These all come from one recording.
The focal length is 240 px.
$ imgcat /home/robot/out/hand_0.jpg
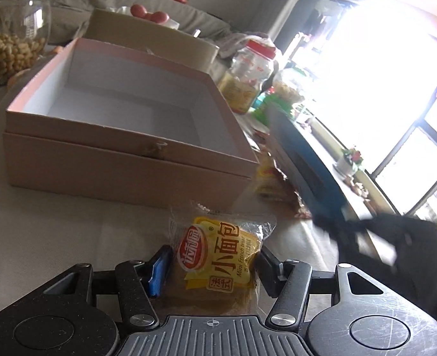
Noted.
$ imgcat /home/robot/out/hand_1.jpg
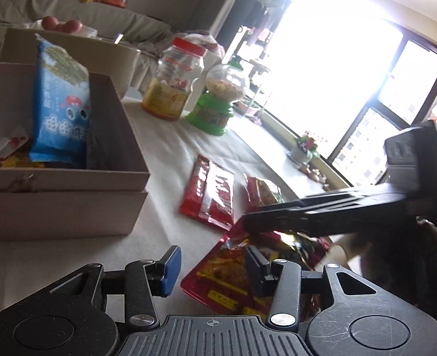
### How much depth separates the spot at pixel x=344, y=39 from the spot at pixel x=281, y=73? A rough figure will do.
Approximately 76 centimetres.

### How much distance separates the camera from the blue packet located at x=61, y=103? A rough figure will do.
Maybe 18 centimetres.

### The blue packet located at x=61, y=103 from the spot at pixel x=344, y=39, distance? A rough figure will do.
I'd say 330 centimetres.

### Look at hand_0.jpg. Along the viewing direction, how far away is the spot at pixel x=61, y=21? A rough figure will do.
Around 96 centimetres.

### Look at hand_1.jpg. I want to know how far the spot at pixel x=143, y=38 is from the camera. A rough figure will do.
Somewhere near 169 centimetres.

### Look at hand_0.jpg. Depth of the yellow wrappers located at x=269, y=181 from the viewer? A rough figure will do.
Depth: 29 centimetres.

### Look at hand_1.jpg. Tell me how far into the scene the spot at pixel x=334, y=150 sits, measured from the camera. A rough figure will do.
The depth is 270 centimetres.

